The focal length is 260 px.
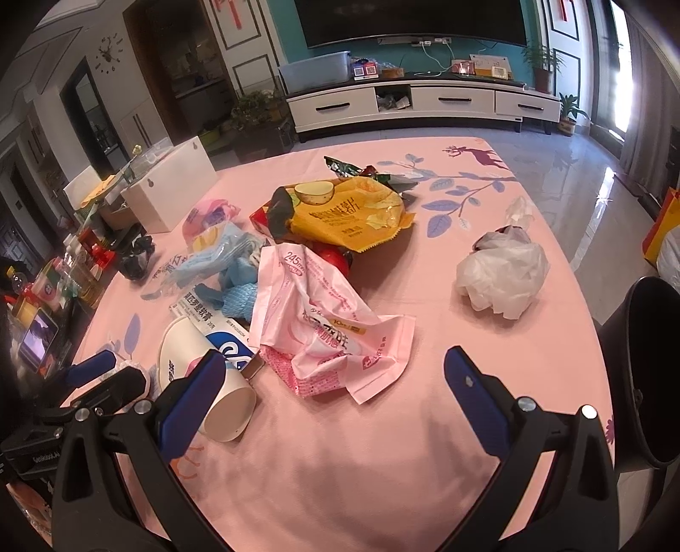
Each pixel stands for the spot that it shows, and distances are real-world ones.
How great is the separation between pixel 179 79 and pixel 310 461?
3782 mm

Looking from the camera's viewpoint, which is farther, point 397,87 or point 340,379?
point 397,87

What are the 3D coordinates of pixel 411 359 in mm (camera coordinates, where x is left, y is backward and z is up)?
(-56, -188, -63)

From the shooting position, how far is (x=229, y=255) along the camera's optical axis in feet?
0.708

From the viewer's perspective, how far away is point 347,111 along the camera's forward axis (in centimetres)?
156.4

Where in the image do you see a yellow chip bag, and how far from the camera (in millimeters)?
(344,212), 226 millimeters

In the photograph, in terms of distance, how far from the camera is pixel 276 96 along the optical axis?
1.603 meters

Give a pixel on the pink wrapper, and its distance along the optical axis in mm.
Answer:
(332,323), 166 mm

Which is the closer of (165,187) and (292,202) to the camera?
(292,202)

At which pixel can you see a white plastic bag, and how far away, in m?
[502, 272], 0.160 m

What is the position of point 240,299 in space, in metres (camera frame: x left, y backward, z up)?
(0.085, -0.219, -0.020)

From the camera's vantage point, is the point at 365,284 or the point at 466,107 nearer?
the point at 365,284

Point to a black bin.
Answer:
[646,374]

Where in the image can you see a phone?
(38, 340)

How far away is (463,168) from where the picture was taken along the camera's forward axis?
13.68 inches

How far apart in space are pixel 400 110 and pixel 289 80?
2.752 feet

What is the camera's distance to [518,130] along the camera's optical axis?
4.499 feet

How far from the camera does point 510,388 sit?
0.490ft

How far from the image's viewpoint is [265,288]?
0.200 metres

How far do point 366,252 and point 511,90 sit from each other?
1.967 metres

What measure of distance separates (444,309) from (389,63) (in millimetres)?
2012

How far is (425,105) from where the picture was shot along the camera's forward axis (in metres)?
1.436
